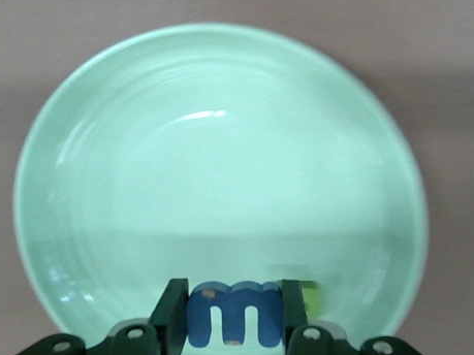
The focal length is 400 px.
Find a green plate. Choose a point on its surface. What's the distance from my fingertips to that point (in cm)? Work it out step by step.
Where the fingertips would meet: pixel (233, 316), depth: about 16.4 cm
Green plate: pixel (208, 151), depth: about 20.6 cm
Forward = object depth - fingertip depth = 20.6 - 16.4 = 4.2 cm
Right of the fingertips: about -1.5 cm
Down from the fingertips: about -7.0 cm
Total distance = sqrt(forward^2 + right^2 + down^2) = sqrt(4.2^2 + (-1.5)^2 + (-7.0)^2) = 8.3 cm
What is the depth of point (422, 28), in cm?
18.7
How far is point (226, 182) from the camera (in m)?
0.209
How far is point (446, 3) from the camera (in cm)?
18.3
